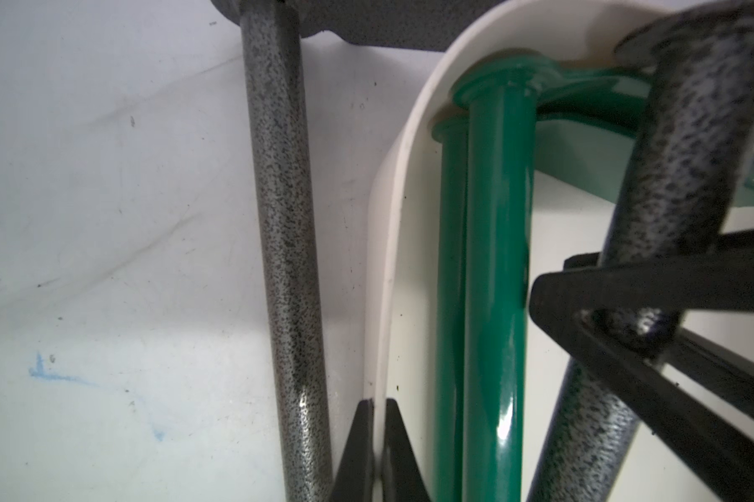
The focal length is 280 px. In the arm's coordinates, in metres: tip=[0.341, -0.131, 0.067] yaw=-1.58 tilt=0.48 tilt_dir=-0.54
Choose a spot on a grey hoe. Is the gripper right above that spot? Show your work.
Grey hoe: at (683, 131)
Where the gripper would land: (341, 350)
Gap right in the picture ~ 0.073 m
Gap up in the picture ~ 0.080 m
Picture right, in the arm's axes = (cos(yaw), sin(yaw)) = (cos(-1.58), sin(-1.58)) = (-0.009, -1.000)
Picture up, in the arm's axes = (-sin(yaw), cos(yaw)) = (1.000, -0.009)
Move = gap right * picture right + gap up * picture up = 0.073 * (-0.009, -1.000) + 0.080 * (1.000, -0.009) = (0.079, -0.074) m
Goal = tip + move = (0.341, -0.131) + (0.079, -0.074) = (0.420, -0.205) m
Length of the move = sqrt(0.079**2 + (-0.074)**2) = 0.108 m
Lined up (within 0.02 m)? 0.108 >= 0.02, so no
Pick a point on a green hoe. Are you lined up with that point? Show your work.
Green hoe: at (497, 261)
Where the gripper would land: (341, 350)
Gap right in the picture ~ 0.044 m
Gap up in the picture ~ 0.047 m
Picture right, in the arm's axes = (cos(yaw), sin(yaw)) = (cos(-1.58), sin(-1.58)) = (-0.009, -1.000)
Picture up, in the arm's axes = (-sin(yaw), cos(yaw)) = (1.000, -0.009)
Move = gap right * picture right + gap up * picture up = 0.044 * (-0.009, -1.000) + 0.047 * (1.000, -0.009) = (0.047, -0.044) m
Goal = tip + move = (0.341, -0.131) + (0.047, -0.044) = (0.388, -0.175) m
Length of the move = sqrt(0.047**2 + (-0.044)**2) = 0.064 m
Lined up (within 0.02 m)? 0.064 >= 0.02, so no
